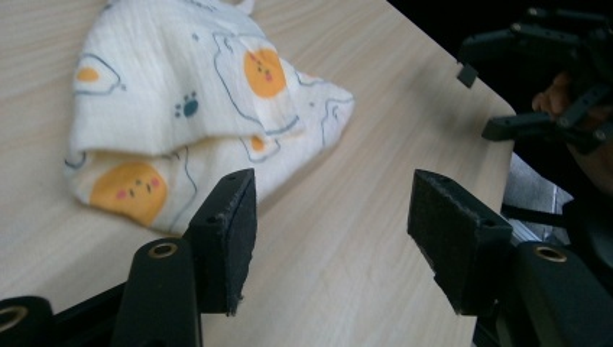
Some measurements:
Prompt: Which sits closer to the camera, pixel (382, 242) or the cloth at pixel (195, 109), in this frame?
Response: The cloth at pixel (195, 109) is in front.

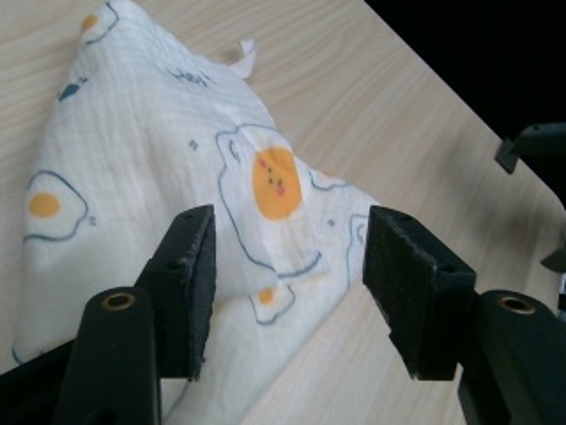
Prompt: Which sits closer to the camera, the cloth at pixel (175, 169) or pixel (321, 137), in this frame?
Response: The cloth at pixel (175, 169) is in front.

